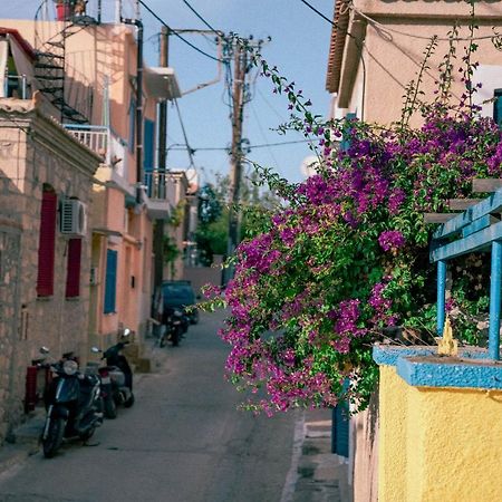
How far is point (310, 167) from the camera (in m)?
6.703
